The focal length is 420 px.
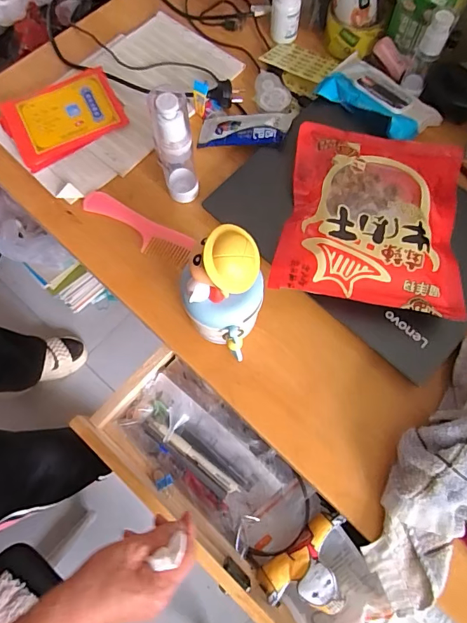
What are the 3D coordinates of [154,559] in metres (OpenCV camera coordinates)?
(-0.072, 0.226, 0.385)

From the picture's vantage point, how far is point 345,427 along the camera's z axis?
0.459 metres

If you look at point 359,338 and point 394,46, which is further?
point 394,46

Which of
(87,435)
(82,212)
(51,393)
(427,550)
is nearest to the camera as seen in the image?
(427,550)

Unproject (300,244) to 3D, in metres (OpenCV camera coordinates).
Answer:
(0.076, -0.077, 0.478)

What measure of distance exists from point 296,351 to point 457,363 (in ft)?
0.593

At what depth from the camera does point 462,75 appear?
580 millimetres

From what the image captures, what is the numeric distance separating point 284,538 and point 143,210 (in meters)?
0.450

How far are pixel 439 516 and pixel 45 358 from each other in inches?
40.97

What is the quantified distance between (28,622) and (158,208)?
446mm

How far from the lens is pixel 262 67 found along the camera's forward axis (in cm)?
61.5

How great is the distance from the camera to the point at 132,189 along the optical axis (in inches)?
22.07

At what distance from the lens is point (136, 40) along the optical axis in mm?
640

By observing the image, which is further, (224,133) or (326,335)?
(224,133)

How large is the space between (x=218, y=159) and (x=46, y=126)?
0.244 m

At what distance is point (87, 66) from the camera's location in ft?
2.081

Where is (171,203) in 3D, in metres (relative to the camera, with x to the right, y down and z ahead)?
(-0.083, -0.145, 0.558)

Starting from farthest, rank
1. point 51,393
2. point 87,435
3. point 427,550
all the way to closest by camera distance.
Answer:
1. point 51,393
2. point 87,435
3. point 427,550

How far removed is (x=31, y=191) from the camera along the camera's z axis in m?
0.567

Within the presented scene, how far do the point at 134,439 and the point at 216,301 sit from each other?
26.6 centimetres

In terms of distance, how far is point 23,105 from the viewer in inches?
23.23

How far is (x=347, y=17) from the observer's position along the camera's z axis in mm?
579

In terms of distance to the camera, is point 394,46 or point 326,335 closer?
point 326,335
